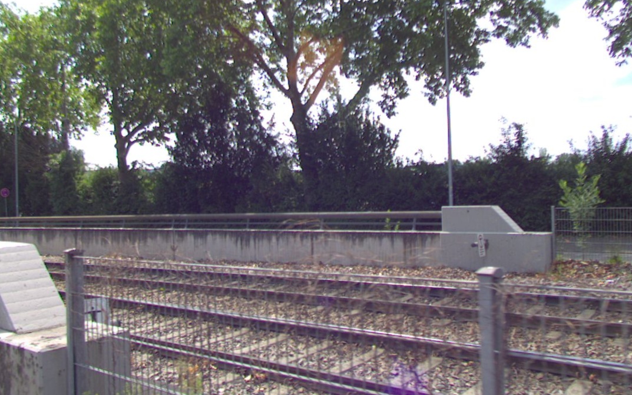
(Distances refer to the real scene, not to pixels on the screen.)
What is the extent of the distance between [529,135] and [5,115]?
127ft

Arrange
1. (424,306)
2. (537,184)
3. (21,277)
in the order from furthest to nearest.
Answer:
(537,184) > (21,277) > (424,306)

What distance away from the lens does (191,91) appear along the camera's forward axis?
33.5 m

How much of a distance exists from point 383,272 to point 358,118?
13488 mm

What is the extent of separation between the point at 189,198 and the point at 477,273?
22.3 metres

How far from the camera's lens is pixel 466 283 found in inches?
427

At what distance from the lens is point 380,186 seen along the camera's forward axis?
25.0m

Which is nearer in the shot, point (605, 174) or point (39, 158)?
point (605, 174)

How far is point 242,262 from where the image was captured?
589 inches

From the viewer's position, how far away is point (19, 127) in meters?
48.5

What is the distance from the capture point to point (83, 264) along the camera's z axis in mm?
18705

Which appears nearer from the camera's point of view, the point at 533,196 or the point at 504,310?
the point at 504,310

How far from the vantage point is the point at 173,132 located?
32218 millimetres

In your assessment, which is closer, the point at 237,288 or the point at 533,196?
the point at 237,288

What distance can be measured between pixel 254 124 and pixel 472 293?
23.3 metres

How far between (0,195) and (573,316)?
45.1 m

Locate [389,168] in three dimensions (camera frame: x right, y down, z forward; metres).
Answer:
(3.27, -1.25, 26.46)

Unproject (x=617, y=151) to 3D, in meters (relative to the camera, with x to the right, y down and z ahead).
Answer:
(9.88, -1.47, 19.72)

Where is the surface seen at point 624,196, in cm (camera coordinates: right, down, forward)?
(965, -2, 1884)

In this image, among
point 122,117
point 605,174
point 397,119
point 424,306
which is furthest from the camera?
point 122,117

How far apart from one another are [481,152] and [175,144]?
20.2 meters

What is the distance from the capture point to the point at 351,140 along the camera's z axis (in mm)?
25604

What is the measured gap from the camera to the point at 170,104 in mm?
29515
